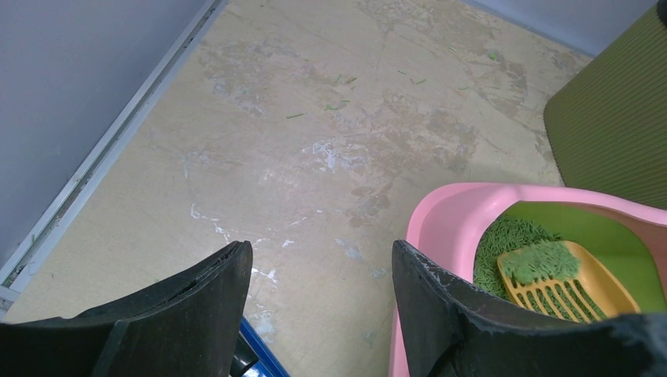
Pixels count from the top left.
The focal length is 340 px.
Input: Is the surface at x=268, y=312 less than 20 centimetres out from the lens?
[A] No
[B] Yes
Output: [A]
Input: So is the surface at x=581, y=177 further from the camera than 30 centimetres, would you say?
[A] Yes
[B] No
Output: [A]
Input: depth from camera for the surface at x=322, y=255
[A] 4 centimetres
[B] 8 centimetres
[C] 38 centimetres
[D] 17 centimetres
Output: [C]
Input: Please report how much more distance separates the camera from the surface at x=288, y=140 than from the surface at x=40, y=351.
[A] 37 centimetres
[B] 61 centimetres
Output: [A]
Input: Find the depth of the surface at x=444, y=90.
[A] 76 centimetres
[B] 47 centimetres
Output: [B]
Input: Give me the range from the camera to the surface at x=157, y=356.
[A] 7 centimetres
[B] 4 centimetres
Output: [A]
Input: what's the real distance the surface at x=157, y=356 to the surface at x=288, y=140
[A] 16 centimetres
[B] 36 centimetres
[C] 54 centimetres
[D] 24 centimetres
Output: [B]
